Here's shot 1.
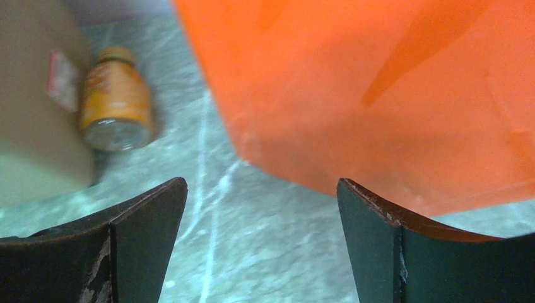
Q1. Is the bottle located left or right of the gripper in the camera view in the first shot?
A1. left

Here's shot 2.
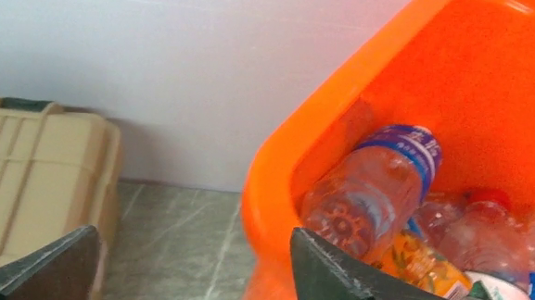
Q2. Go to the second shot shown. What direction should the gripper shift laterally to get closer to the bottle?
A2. right

